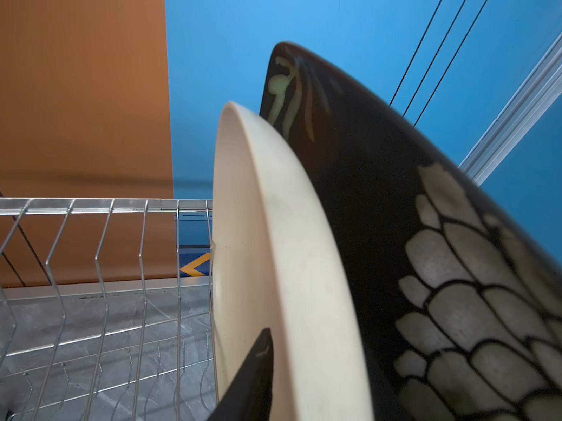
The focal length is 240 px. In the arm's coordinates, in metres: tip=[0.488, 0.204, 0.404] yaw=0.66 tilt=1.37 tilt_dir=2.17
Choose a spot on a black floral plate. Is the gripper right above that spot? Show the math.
Black floral plate: at (489, 339)
Where the gripper would land: (306, 338)
Error right in the picture: about 0.035 m
Error up in the picture: about -0.016 m
Picture right, in the arm's axes = (cos(yaw), sin(yaw)) = (cos(0.66), sin(0.66)) = (0.790, 0.613)
Picture up, in the arm's axes = (-sin(yaw), cos(yaw)) = (-0.613, 0.790)
Move = error right * picture right + error up * picture up = 0.035 * (0.790, 0.613) + (-0.016) * (-0.613, 0.790) = (0.037, 0.009) m
Target = tip + move = (0.488, 0.204) + (0.037, 0.009) = (0.525, 0.213) m
Distance to move = sqrt(0.037^2 + 0.009^2) = 0.038 m
Lined up (within 0.02 m)? 0.038 >= 0.02, so no
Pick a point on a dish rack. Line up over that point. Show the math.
Dish rack: at (135, 347)
Where the gripper would land: (306, 338)
Error right in the picture: about -0.182 m
Error up in the picture: about 0.127 m, ignoring height (the point only appears below the landing spot because of the viewpoint)
Picture right, in the arm's axes = (cos(yaw), sin(yaw)) = (cos(0.66), sin(0.66)) = (0.790, 0.613)
Picture up, in the arm's axes = (-sin(yaw), cos(yaw)) = (-0.613, 0.790)
Move = error right * picture right + error up * picture up = -0.182 * (0.790, 0.613) + 0.127 * (-0.613, 0.790) = (-0.222, -0.011) m
Target = tip + move = (0.488, 0.204) + (-0.222, -0.011) = (0.266, 0.193) m
Distance to move = sqrt((-0.222)^2 + (-0.011)^2) = 0.222 m
Lined up before moving (within 0.02 m)? 0.222 >= 0.02, so no
